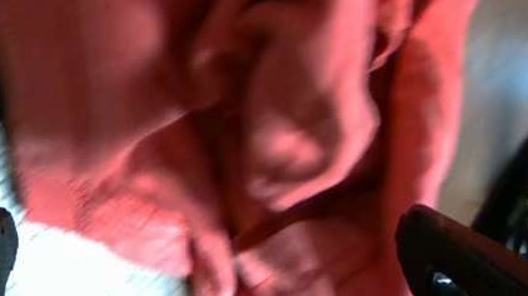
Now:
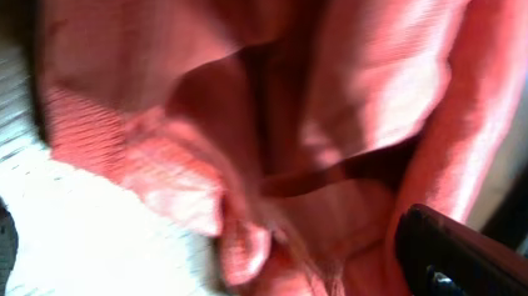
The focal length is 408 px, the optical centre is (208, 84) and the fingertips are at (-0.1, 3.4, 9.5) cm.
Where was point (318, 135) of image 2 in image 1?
[266, 187]
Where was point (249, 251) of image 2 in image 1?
[218, 288]
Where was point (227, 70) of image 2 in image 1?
[176, 132]
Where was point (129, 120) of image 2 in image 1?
[92, 183]
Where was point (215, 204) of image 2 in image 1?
[184, 246]
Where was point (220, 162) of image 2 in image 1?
[183, 209]
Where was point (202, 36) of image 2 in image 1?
[148, 109]
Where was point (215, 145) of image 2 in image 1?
[176, 195]
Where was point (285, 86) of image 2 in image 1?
[236, 140]
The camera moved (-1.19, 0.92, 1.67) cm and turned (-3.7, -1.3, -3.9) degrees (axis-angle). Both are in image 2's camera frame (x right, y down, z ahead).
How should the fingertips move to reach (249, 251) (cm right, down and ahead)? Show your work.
In image 1: (218, 288)
Lens distortion: small
Corrected for the turn = (218, 288) rotated by (3.7, 1.3, 3.9) degrees = (214, 257)
Parallax in x = 214 - 249 = -35 px
Pixels from centre = 214 - 208 = 6 px
Depth = (focal length * move right - pixels from centre * move ahead) / parallax = (408 * (-1.19) - 6 * 1.67) / (-35) = (-485.52 - 10.02) / (-35) = -495.54 / (-35) = 14.2 cm
Right of the camera = (x - centre x) * depth / focal length = (249 - 208) * 14.2 / 408 = 1.4 cm
Down from the camera = (y - centre y) * depth / focal length = (251 - 84) * 14.2 / 408 = 5.8 cm
Offset = (right, down, depth) - fingertips = (1.4, 5.8, 14.2) - (-0.1, 3.4, 9.5) = (1.5, 2.4, 4.7) cm
Is that point where the fingertips would close? no
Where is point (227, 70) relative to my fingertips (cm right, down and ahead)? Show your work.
In image 1: (176, 132)
Lens distortion: small
Corrected for the turn = (176, 132) rotated by (3.7, 1.3, 3.9) degrees = (183, 103)
Parallax in x = 183 - 227 = -44 px
Pixels from centre = 183 - 208 = -25 px
Depth = (focal length * move right - pixels from centre * move ahead) / parallax = (408 * (-1.19) - (-25) * 1.67) / (-44) = (-485.52 - (-41.75)) / (-44) = -443.77 / (-44) = 10.1 cm
Right of the camera = (x - centre x) * depth / focal length = (227 - 208) * 10.1 / 408 = 0.5 cm
Down from the camera = (y - centre y) * depth / focal length = (70 - 84) * 10.1 / 408 = -0.3 cm
Offset = (right, down, depth) - fingertips = (0.5, -0.3, 10.1) - (-0.1, 3.4, 9.5) = (0.6, -3.7, 0.6) cm
Is that point where the fingertips would close? no
